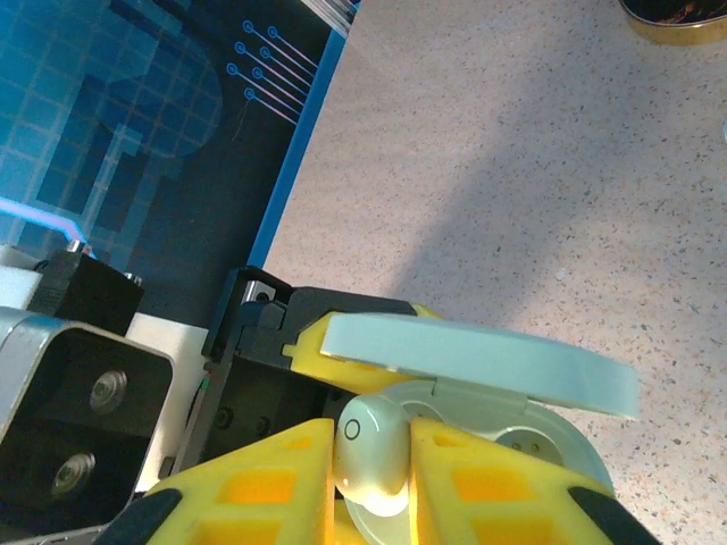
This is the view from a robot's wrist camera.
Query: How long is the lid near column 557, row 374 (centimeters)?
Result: 5.4 centimeters.
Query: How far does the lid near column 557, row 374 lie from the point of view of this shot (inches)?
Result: 2.6 inches.
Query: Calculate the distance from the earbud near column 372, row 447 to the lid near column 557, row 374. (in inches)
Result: 1.5 inches.
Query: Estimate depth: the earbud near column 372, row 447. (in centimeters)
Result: 8.4 centimeters.
